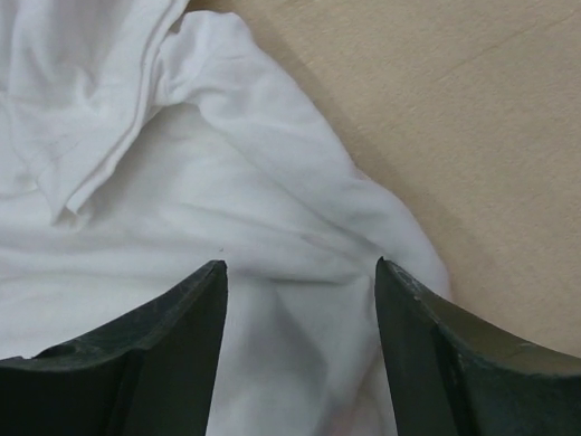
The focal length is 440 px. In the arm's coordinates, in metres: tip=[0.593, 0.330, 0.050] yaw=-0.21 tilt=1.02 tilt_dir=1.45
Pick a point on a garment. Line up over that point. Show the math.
Garment: pixel (73, 54)
Going straight down, the gripper lands at: (308, 272)
Gap right in the image ≈ -0.086 m
Gap up in the image ≈ 0.082 m
Image right, in the arm's axes = (cos(yaw), sin(yaw)) = (cos(-0.21), sin(-0.21)) = (0.978, -0.208)
Image up, in the arm's axes = (-sin(yaw), cos(yaw)) = (0.208, 0.978)
Move = gap right × image right + gap up × image up = -0.086 × (0.978, -0.208) + 0.082 × (0.208, 0.978) = (-0.067, 0.098) m
Goal = tip + move = (0.593, 0.330) + (-0.067, 0.098) = (0.526, 0.428) m
Length of the move = √((-0.067)² + 0.098²) = 0.119 m
Lined up already (within 0.02 m)? 0.119 ≥ 0.02, so no
